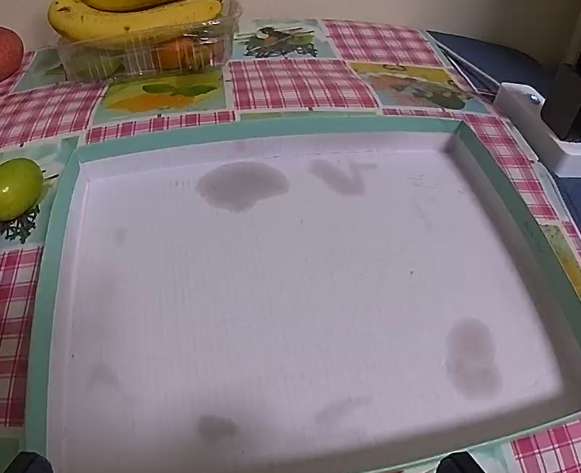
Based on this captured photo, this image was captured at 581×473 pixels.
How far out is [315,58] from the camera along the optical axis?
45.6 centimetres

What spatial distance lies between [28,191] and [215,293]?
15.5 centimetres

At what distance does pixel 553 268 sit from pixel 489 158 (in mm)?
95

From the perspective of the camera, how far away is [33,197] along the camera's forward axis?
0.903ft

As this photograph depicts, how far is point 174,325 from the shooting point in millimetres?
223

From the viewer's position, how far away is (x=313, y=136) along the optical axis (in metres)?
0.32

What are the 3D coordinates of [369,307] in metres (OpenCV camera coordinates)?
(0.043, 0.037, 0.237)

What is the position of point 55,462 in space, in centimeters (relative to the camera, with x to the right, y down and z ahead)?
(-10.8, 10.0, 16.5)

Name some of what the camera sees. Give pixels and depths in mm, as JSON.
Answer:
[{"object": "white tray", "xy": [289, 308], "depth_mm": 234}]

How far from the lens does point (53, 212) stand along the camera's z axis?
23.8 cm

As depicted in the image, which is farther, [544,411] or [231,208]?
[231,208]

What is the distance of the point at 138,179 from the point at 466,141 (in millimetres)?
242

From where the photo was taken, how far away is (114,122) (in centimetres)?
34.3

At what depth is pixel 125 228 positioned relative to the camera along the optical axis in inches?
10.50

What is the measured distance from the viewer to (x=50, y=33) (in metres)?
0.48

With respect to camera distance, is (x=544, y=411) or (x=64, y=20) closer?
(x=544, y=411)

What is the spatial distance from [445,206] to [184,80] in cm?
25.9

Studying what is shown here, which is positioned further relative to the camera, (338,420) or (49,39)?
(49,39)
